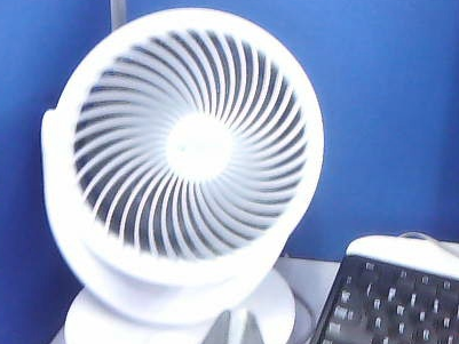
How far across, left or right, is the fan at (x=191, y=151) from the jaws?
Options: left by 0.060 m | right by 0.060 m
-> left by 0.060 m
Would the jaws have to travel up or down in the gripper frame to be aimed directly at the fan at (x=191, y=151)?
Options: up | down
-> down
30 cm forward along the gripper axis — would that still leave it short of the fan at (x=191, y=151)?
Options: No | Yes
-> No
